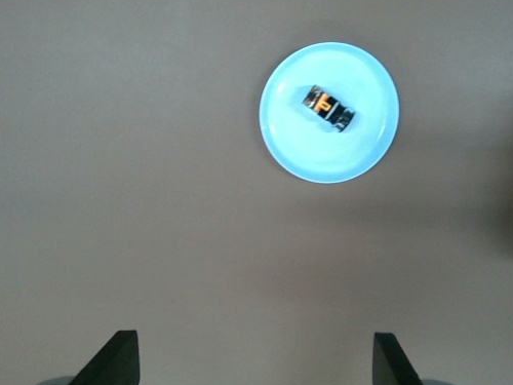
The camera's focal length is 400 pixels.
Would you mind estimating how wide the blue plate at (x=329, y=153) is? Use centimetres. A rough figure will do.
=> 19 cm
